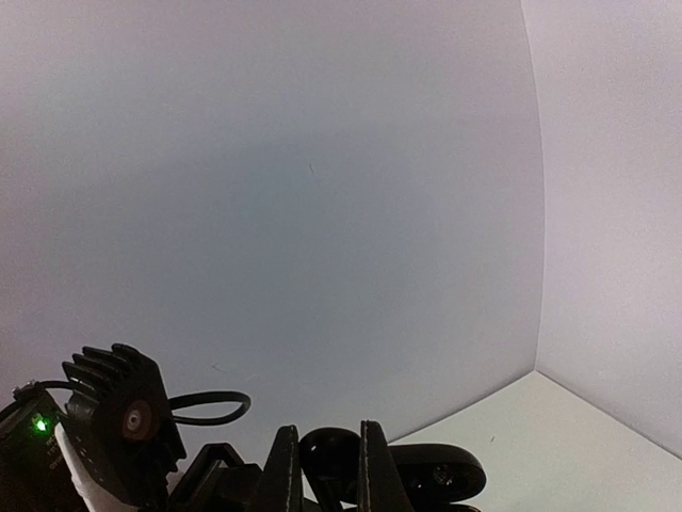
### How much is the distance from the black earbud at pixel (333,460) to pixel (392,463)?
1.4 centimeters

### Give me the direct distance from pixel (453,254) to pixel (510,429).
31.5 centimeters

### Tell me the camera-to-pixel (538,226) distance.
56.9 centimeters

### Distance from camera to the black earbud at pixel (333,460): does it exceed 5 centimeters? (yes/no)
Yes

